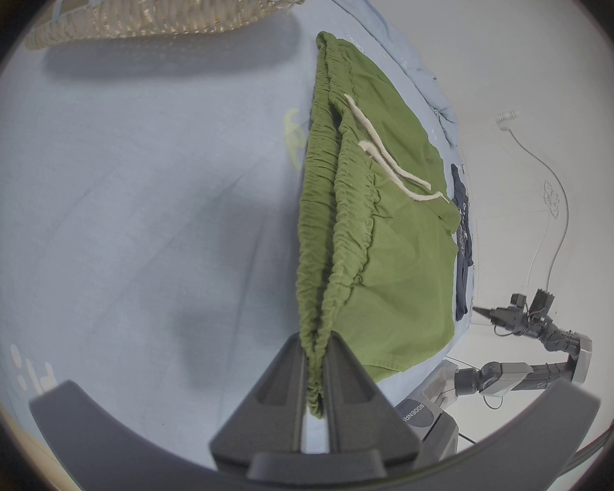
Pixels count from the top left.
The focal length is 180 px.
Judging by eye, the spot at pixel (245, 335) is 0.091 meters from the camera.
Between the spot at pixel (214, 308) and the spot at pixel (429, 374), the object deeper in the scene is the spot at pixel (429, 374).
The range from the camera to the spot at pixel (445, 351) is 0.398 meters.
The distance from the camera to the spot at pixel (251, 330) comes out to 0.094 meters.
Relative to the camera, the spot at pixel (213, 215) sits at a depth of 0.087 meters.
Going straight from the spot at pixel (429, 374) to the spot at pixel (168, 127) covers 0.615 meters.
Along the camera's viewing axis, the spot at pixel (168, 127) is 0.071 meters out.
